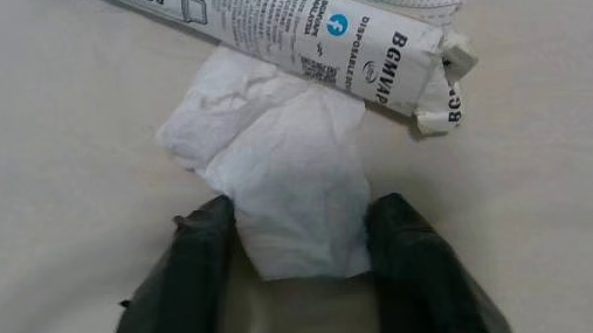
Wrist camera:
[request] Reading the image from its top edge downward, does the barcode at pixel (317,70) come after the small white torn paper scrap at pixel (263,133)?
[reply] No
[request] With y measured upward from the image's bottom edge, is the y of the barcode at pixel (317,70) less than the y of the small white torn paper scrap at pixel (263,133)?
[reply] No
